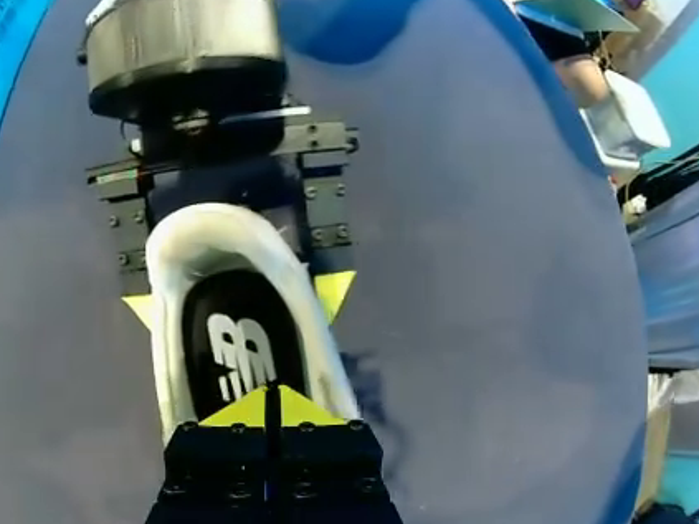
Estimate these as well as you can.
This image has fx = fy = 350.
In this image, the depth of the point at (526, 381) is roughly 9 inches.
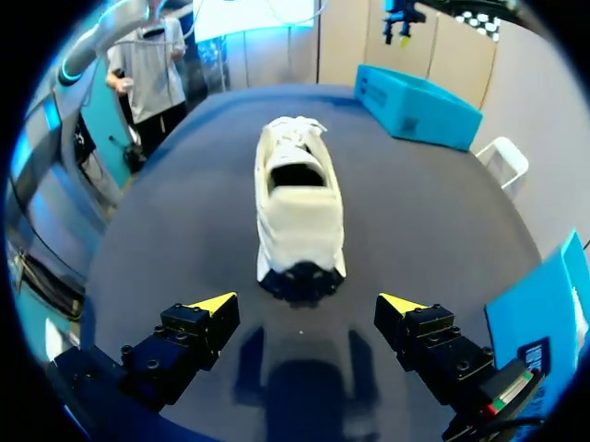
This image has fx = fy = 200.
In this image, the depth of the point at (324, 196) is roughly 4 inches.
